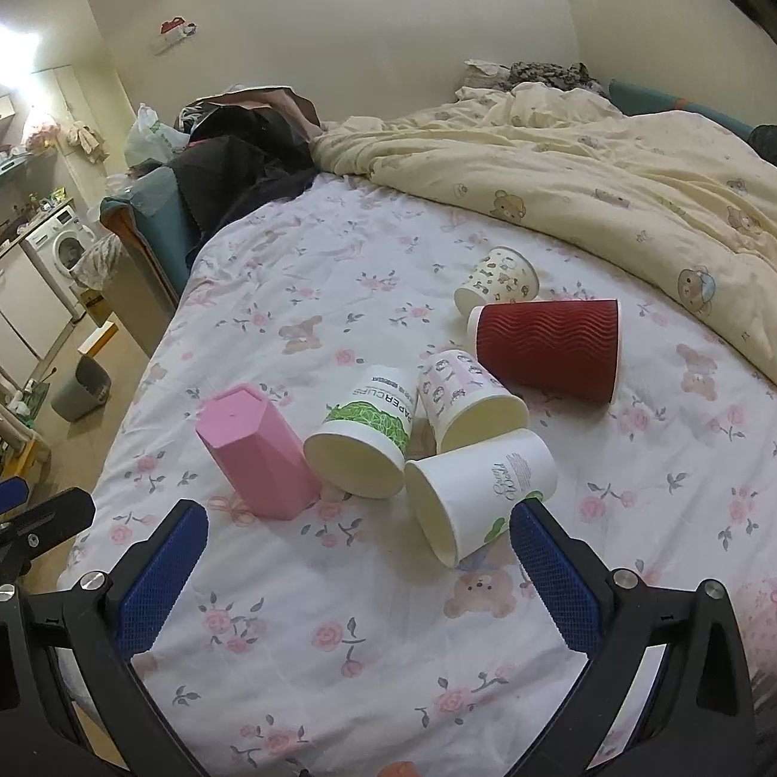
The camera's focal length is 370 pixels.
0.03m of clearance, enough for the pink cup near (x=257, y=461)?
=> no
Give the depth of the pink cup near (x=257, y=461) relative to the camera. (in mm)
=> around 224mm
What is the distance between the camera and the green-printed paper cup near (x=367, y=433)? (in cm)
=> around 23.0cm
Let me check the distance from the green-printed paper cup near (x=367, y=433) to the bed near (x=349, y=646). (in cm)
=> around 14.0cm
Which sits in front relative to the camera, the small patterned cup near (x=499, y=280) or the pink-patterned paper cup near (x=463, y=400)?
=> the pink-patterned paper cup
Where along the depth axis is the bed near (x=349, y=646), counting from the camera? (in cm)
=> around 19.4cm
